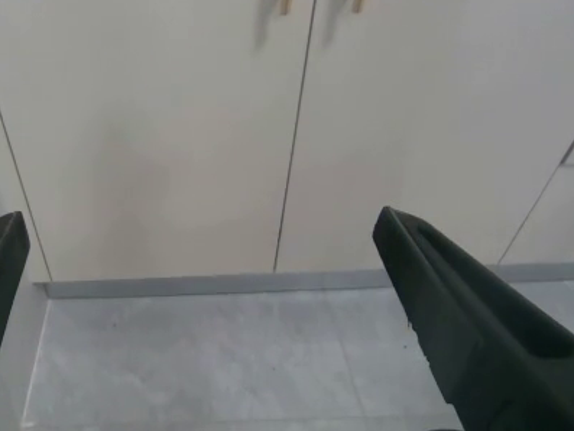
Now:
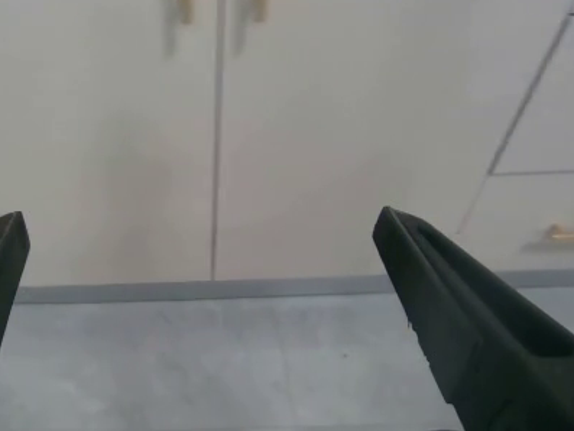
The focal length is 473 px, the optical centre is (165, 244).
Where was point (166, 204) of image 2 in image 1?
[238, 196]
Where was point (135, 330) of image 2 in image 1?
[193, 323]
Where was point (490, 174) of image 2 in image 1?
[562, 165]
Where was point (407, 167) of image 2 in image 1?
[480, 158]
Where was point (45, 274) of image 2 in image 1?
[109, 266]
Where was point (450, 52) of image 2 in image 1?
[538, 43]
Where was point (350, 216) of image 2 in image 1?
[418, 208]
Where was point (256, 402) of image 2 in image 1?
[321, 394]
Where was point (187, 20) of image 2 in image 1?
[284, 11]
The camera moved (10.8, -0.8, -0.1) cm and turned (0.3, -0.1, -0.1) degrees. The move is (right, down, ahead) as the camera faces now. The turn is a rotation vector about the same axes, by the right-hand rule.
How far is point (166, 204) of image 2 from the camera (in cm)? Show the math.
Same point in image 1: (238, 196)
Lens distortion: small
With the camera's turn undone = (238, 196) rotated by (-0.3, 0.1, 0.1) degrees = (239, 199)
Shift in x = 239 − 166 = 73 px
Pixels from centre = 239 − 165 = 74 px
Depth = (focal length × move right − pixels from centre × move ahead) / shift = (473 × 10.8 − 74 × (-0.1)) / 73 = (5108.4 − (-7.4)) / 73 = 5115.8 / 73 = 70.1 cm
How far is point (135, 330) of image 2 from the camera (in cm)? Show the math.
Same point in image 1: (193, 323)
Lens distortion: small
With the camera's turn undone = (193, 323) rotated by (-0.3, 0.1, 0.1) degrees = (194, 326)
Shift in x = 194 − 135 = 59 px
Pixels from centre = 194 − 165 = 29 px
Depth = (focal length × move right − pixels from centre × move ahead) / shift = (473 × 10.8 − 29 × (-0.1)) / 59 = (5108.4 − (-2.9)) / 59 = 5111.3 / 59 = 86.6 cm
